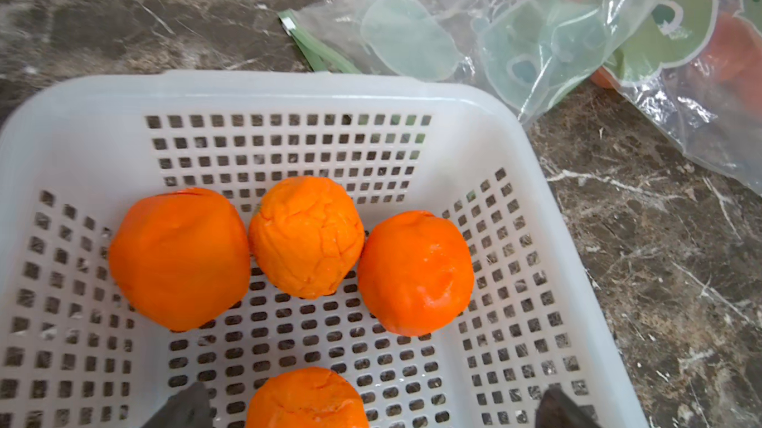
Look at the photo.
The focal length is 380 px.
<question>how much left or right till im lined up with the white basket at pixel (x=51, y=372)
Report lengths in mm.</question>
<answer>left by 131</answer>
<question>If we only count the gripper's forward direction, how far is the round orange at pixel (x=415, y=267) from the fingertips? Report lengths in mm.</question>
<answer>109</answer>
<question>76 millimeters forward along the gripper axis — would that still leave it short of the white basket? Answer yes or no.</question>
<answer>no</answer>
<question>The gripper needs to line up with the round orange at pixel (x=415, y=267); what side-to-side move does that take? Report lengths in mm.</question>
<answer>right by 26</answer>
